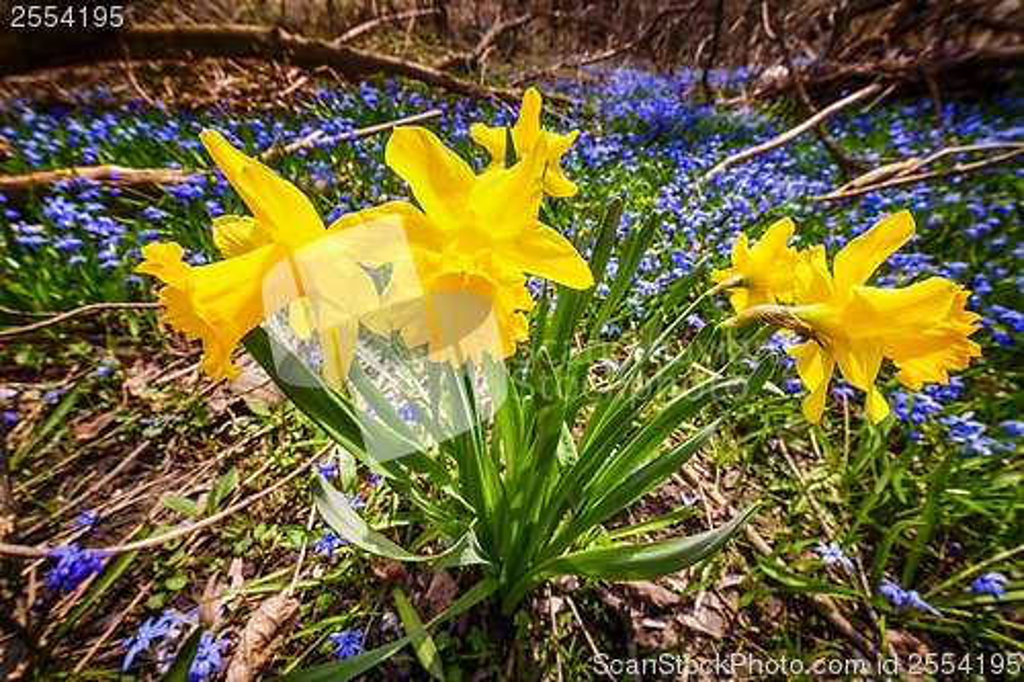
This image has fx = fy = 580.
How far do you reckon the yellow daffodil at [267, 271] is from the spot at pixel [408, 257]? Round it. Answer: around 2 in
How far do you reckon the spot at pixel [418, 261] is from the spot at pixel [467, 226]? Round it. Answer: around 1 in
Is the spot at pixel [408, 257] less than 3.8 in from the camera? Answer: nope
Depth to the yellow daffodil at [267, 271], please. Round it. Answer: around 8 in
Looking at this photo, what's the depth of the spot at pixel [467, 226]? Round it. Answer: around 9 in
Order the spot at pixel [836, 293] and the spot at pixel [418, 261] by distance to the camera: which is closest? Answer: the spot at pixel [418, 261]
